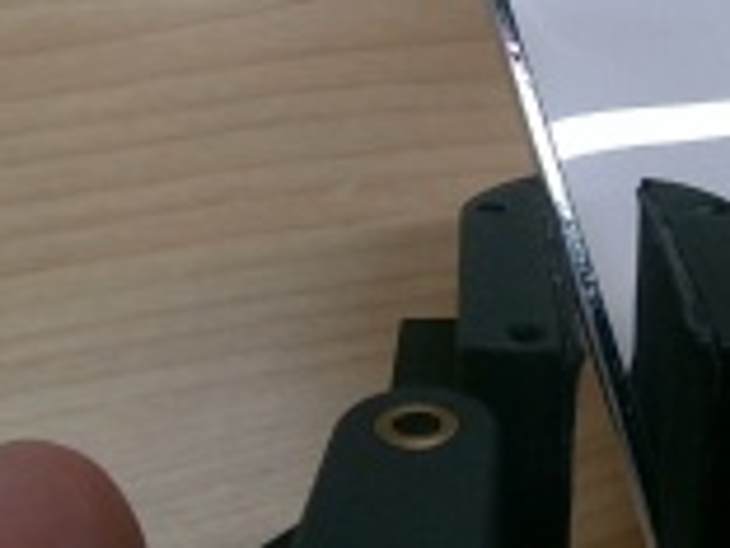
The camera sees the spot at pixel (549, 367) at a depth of 8 cm.
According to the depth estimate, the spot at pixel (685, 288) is 8 cm from the camera.
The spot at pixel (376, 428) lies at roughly 7 cm from the camera.
